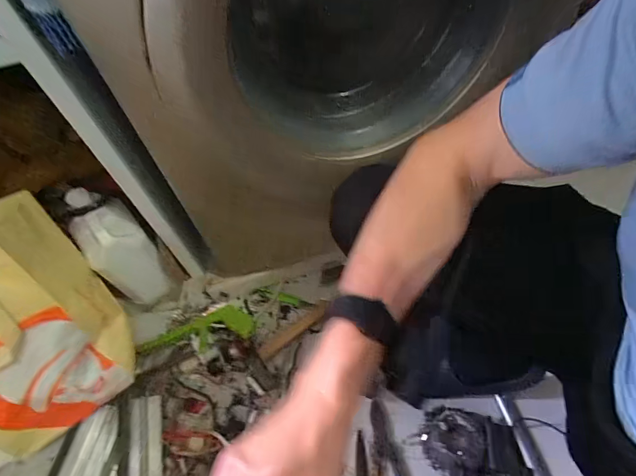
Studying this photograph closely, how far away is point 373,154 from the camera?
54.3 centimetres

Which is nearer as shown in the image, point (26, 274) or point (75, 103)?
point (75, 103)

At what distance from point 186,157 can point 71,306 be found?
11.67 inches

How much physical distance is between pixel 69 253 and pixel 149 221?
0.462 ft

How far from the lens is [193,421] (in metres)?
0.684

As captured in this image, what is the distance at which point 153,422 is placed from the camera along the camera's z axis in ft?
2.197

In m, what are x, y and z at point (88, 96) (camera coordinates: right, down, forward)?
(-0.266, -0.165, 0.415)

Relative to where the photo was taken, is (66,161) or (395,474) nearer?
(395,474)

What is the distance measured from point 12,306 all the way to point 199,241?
0.903ft

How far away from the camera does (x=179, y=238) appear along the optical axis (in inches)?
25.40

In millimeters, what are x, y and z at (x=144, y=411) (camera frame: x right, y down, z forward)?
(-329, 329, 677)

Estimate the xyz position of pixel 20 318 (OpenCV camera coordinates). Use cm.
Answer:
(-40.1, 10.9, 48.2)

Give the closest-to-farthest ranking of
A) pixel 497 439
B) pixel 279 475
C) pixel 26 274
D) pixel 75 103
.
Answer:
pixel 279 475, pixel 75 103, pixel 26 274, pixel 497 439

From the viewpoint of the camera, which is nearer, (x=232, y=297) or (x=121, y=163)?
(x=121, y=163)

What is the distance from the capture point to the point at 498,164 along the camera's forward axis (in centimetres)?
28.9

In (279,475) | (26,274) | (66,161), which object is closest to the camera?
(279,475)

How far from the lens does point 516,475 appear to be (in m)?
0.610

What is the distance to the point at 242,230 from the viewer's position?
635 mm

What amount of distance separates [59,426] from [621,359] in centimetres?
78.4

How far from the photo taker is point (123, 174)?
0.521 meters

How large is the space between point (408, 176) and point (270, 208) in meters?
0.316

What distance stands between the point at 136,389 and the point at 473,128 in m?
0.745

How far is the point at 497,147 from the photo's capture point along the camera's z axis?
28.6 cm
